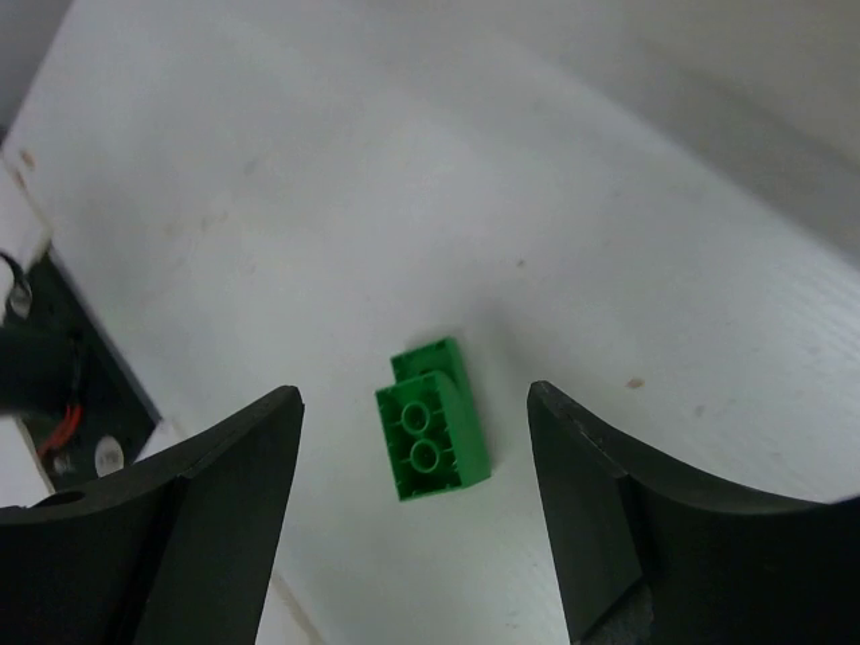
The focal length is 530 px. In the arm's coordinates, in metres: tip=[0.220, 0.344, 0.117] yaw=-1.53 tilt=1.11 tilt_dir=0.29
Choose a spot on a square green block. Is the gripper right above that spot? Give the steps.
Square green block: pixel (437, 450)
Going straight down, the gripper lands at: (518, 403)
Gap right in the image: about -0.025 m
Gap up in the image: about -0.019 m
Image right, in the arm's axes = (cos(yaw), sin(yaw)) = (cos(-1.53), sin(-1.53)) = (0.041, -0.999)
Image up, in the arm's axes = (-sin(yaw), cos(yaw)) = (0.999, 0.041)
Move = gap right * image right + gap up * image up = -0.025 * (0.041, -0.999) + (-0.019) * (0.999, 0.041) = (-0.020, 0.024) m
Goal = tip + move = (0.220, 0.344) + (-0.020, 0.024) = (0.200, 0.368) m
Length of the move = sqrt((-0.020)^2 + 0.024^2) = 0.031 m
Lined up (within 0.02 m)? 0.031 >= 0.02, so no
